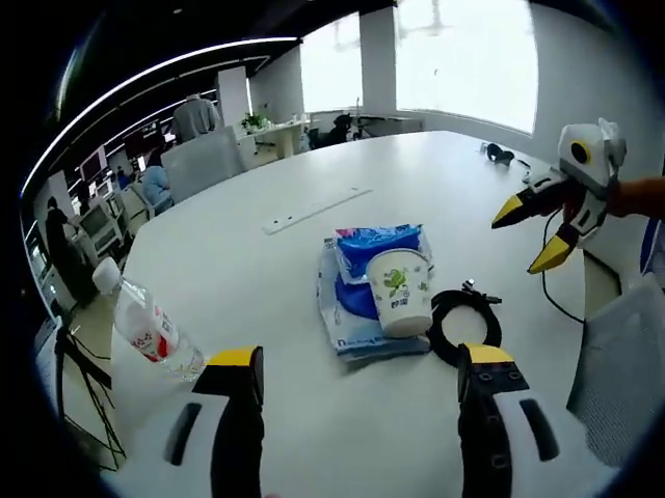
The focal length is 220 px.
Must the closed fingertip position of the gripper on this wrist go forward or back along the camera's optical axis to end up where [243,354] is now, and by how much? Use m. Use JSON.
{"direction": "back", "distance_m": 0.035}

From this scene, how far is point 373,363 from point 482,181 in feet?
2.255

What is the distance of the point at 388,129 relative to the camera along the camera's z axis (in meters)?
2.278

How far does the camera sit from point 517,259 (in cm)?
32.3

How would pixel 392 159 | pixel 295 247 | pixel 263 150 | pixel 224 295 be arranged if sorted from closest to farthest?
pixel 224 295
pixel 295 247
pixel 392 159
pixel 263 150

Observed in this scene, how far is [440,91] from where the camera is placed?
1.837 meters

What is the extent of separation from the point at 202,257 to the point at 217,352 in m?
0.243

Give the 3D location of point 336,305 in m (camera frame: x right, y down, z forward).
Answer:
(-0.022, 0.063, 0.274)

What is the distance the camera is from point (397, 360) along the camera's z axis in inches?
8.59

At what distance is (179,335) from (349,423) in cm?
20.6

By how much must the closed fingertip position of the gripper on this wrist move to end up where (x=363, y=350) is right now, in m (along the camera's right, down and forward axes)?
(0.012, 0.044, 0.083)

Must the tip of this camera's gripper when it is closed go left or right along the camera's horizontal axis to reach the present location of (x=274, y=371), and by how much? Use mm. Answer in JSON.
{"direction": "left", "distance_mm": 86}

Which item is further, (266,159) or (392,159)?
(266,159)

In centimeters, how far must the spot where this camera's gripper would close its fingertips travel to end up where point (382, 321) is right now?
9.3

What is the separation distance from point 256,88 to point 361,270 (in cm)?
668.9

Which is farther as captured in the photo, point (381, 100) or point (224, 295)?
point (381, 100)

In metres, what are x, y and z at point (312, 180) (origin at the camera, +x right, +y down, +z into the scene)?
(-0.129, -0.238, 0.654)

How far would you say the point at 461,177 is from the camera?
2.084ft

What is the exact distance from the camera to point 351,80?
2566mm

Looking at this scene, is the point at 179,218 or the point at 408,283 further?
the point at 179,218

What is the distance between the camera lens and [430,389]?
187 millimetres

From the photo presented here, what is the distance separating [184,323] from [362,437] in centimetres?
29.8

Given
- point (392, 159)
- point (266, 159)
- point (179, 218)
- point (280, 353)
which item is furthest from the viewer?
point (266, 159)

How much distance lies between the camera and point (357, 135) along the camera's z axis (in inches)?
105.59

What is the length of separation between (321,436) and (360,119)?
10.087ft

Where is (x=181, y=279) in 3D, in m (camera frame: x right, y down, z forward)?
(-0.339, 0.047, 0.334)

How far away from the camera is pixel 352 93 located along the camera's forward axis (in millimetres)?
2709
